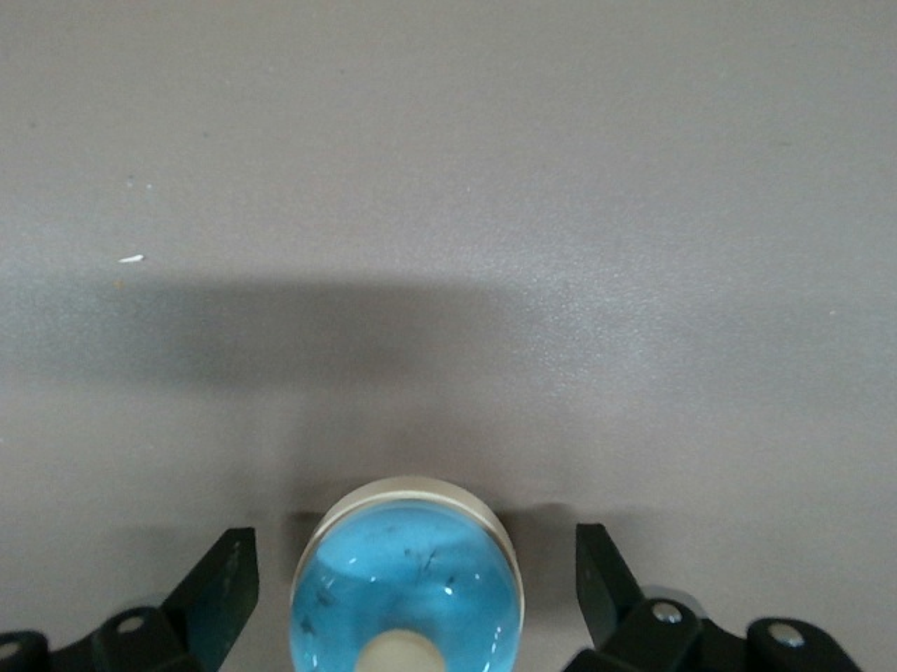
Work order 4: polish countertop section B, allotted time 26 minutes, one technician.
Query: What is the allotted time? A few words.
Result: 26 minutes
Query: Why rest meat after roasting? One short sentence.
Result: Resting helps the meat keep its juices when it's cut.
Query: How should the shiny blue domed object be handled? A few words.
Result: Grip gently by its sides.
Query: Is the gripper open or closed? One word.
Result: Open
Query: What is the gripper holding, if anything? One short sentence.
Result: It doesn't appear to be holding anything.
